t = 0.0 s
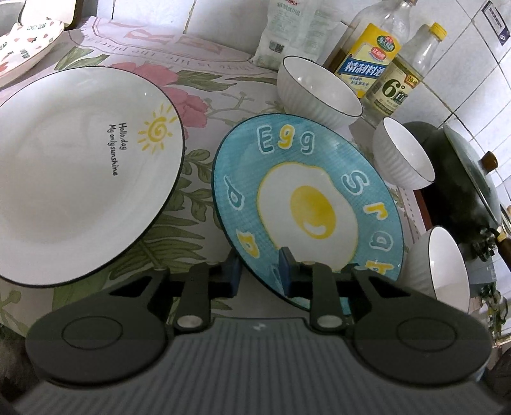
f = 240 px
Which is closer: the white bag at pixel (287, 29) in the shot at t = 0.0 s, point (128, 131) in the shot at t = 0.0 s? point (128, 131) in the shot at t = 0.0 s
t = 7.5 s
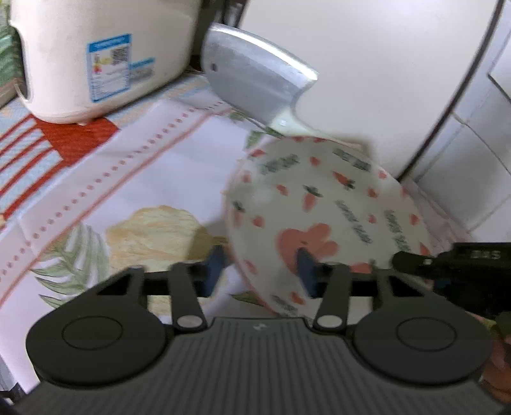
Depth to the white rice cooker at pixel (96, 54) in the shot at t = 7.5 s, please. around 0.148 meters
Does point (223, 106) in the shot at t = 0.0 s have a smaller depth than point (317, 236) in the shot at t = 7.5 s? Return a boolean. false
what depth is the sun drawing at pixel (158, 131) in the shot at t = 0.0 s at around 0.171 meters
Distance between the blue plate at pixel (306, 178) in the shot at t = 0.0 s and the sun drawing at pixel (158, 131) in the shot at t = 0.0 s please around 0.149 meters
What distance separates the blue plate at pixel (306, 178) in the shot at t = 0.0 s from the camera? around 0.239 meters
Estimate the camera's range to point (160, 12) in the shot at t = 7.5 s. around 0.170 meters
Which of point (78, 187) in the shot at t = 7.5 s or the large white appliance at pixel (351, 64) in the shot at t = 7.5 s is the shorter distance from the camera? point (78, 187) in the shot at t = 7.5 s
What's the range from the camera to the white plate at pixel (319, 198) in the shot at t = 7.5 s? around 0.222 meters
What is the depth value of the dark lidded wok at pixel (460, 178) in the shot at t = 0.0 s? around 0.294 meters
